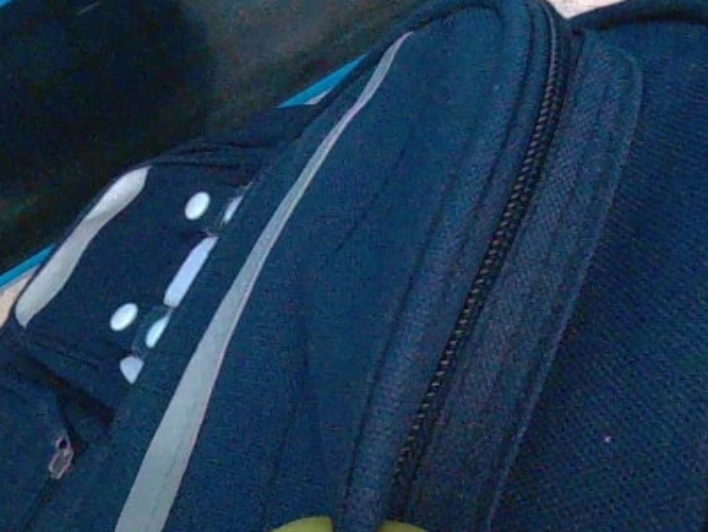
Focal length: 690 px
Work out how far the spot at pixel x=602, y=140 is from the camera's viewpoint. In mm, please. 102
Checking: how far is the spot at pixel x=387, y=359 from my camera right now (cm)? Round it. 9
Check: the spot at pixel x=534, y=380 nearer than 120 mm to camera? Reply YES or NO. YES
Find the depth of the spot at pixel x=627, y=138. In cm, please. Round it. 10
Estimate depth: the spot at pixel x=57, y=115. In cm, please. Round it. 41
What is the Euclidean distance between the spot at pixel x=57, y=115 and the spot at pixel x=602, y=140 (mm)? 383
